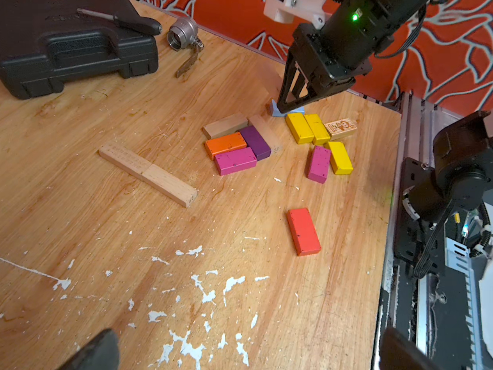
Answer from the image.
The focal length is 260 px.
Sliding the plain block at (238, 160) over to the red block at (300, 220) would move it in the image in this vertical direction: down.
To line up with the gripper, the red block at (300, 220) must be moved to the left in this image.
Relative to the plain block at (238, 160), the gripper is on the right.
